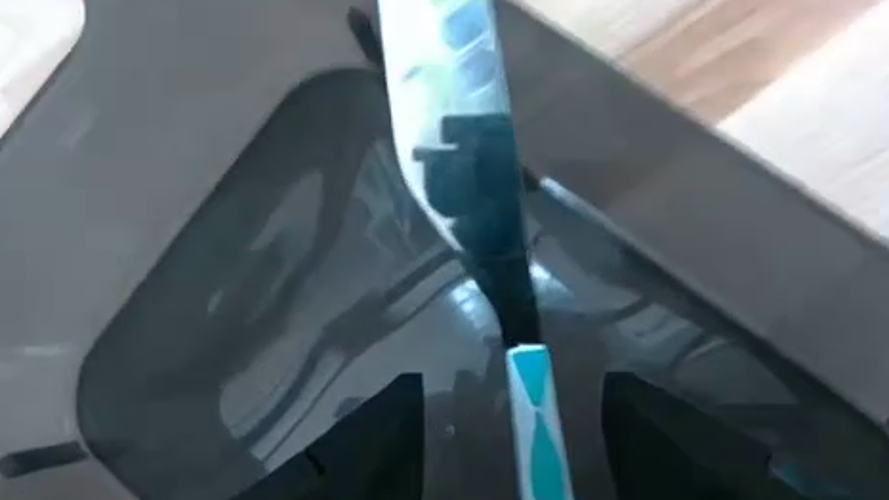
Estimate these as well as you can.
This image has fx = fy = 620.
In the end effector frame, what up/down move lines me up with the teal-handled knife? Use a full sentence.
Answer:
Seen from the wrist camera, the teal-handled knife sits off the gripper axis vertically, at 2 inches up.
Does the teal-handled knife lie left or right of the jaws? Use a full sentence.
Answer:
To grasp the teal-handled knife, the jaws have to slide left.
